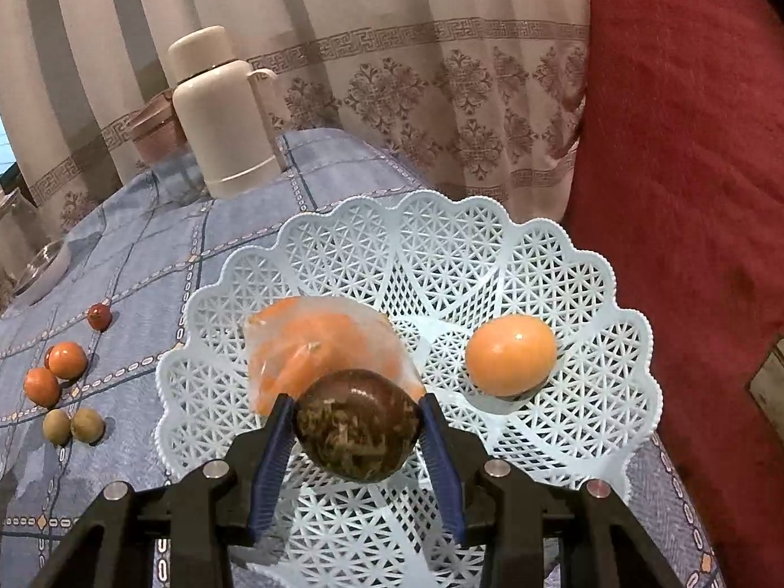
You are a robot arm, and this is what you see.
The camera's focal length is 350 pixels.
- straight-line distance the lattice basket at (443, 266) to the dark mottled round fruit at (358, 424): 14 cm.
